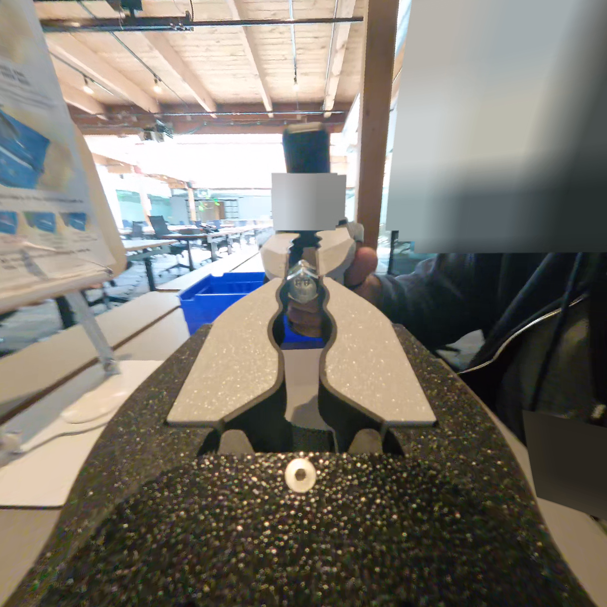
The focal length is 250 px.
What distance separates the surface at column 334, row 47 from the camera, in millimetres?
3489 mm
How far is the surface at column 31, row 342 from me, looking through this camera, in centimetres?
210.9 cm
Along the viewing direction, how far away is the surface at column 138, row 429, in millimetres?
60 mm
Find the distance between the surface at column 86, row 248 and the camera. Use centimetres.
34.7 cm
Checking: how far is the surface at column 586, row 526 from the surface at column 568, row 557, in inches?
1.5 in
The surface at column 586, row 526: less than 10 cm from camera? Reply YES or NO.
NO
